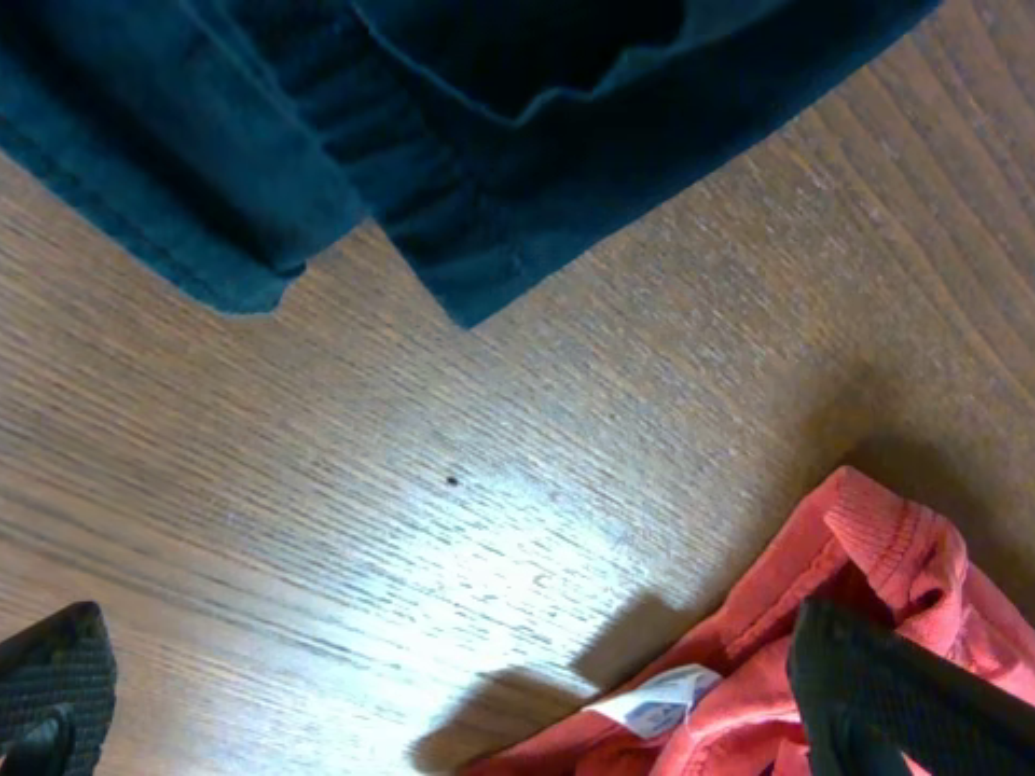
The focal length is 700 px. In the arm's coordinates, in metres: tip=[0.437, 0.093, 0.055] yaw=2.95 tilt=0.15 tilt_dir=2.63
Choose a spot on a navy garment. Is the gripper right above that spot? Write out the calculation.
Navy garment: pixel (231, 121)
Going straight down, the gripper lands at: (410, 403)
Gap right in the image ~ -0.024 m
Gap up in the image ~ 0.063 m
Image right, in the arm's axes = (cos(yaw), sin(yaw)) = (cos(2.95), sin(2.95)) = (-0.982, 0.190)
Image up, in the arm's axes = (-sin(yaw), cos(yaw)) = (-0.190, -0.982)
Move = gap right * image right + gap up * image up = -0.024 * (-0.982, 0.190) + 0.063 * (-0.190, -0.982) = (0.012, -0.066) m
Goal = tip + move = (0.437, 0.093) + (0.012, -0.066) = (0.449, 0.027) m
Length of the move = sqrt(0.012**2 + (-0.066)**2) = 0.067 m
Lined up (within 0.02 m)? 0.067 >= 0.02, so no
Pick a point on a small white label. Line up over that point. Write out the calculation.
Small white label: pixel (650, 710)
Going straight down, the gripper lands at: (410, 403)
Gap right in the image ~ 0.068 m
Gap up in the image ~ -0.104 m
Image right, in the arm's axes = (cos(yaw), sin(yaw)) = (cos(2.95), sin(2.95)) = (-0.982, 0.190)
Image up, in the arm's axes = (-sin(yaw), cos(yaw)) = (-0.190, -0.982)
Move = gap right * image right + gap up * image up = 0.068 * (-0.982, 0.190) + (-0.104) * (-0.190, -0.982) = (-0.047, 0.115) m
Goal = tip + move = (0.437, 0.093) + (-0.047, 0.115) = (0.390, 0.208) m
Length of the move = sqrt((-0.047)**2 + 0.115**2) = 0.124 m
Lined up to begin with (within 0.02 m)? 0.124 >= 0.02, so no
